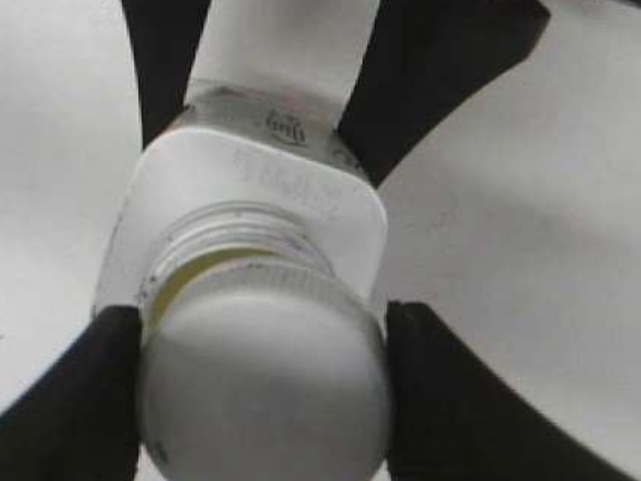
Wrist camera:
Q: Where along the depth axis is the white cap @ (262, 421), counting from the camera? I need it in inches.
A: 4in.
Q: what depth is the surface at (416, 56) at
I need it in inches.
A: 6in.
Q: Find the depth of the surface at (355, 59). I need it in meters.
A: 0.24m.
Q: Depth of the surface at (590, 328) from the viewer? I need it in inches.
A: 11in.
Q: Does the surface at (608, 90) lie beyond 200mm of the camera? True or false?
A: True.
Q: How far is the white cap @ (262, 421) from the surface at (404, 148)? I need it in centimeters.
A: 9cm.
